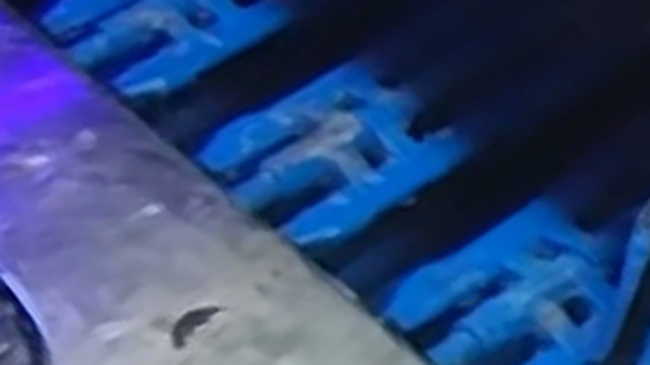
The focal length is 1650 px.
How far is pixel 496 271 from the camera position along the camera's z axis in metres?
0.812

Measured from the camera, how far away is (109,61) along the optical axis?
0.937 metres

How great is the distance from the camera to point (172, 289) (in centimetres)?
76.7

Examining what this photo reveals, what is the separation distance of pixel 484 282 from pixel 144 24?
0.884 ft

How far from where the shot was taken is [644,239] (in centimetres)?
71.8

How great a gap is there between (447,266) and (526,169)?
3.73 inches

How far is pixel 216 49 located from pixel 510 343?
269 millimetres

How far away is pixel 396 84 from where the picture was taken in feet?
3.006

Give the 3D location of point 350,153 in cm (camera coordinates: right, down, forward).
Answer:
(1.3, -1.5, 87.5)

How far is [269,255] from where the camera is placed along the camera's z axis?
30.67 inches

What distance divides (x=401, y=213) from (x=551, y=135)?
0.098m

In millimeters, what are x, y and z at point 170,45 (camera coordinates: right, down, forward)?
(-88, -78, 944)

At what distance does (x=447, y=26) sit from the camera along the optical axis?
94.4cm

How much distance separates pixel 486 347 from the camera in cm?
78.6

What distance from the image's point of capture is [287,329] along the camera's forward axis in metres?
0.744

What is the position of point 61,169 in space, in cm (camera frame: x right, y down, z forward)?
(-13.1, -0.6, 82.0)

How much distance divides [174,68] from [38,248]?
7.28 inches

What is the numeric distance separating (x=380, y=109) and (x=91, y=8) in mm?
184
